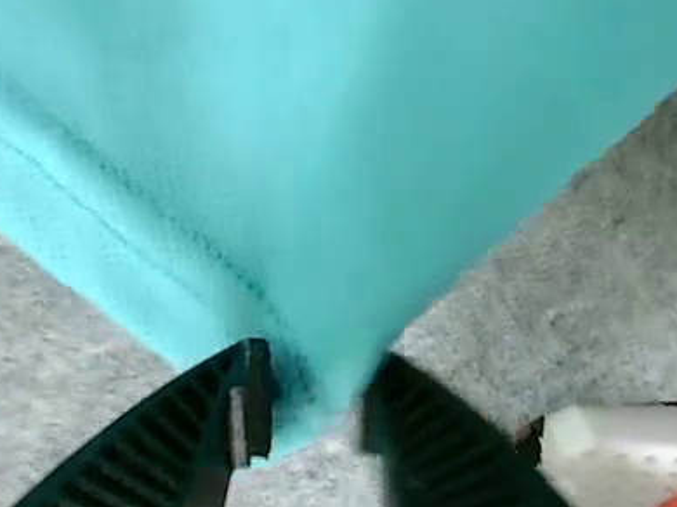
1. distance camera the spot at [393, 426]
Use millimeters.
roughly 108 millimeters
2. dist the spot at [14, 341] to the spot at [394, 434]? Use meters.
roughly 0.099 meters
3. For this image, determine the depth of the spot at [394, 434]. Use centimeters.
roughly 10.6 centimeters
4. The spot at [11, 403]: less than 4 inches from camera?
no
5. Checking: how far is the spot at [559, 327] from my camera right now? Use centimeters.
roughly 21.2 centimeters
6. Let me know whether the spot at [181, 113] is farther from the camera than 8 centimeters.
yes
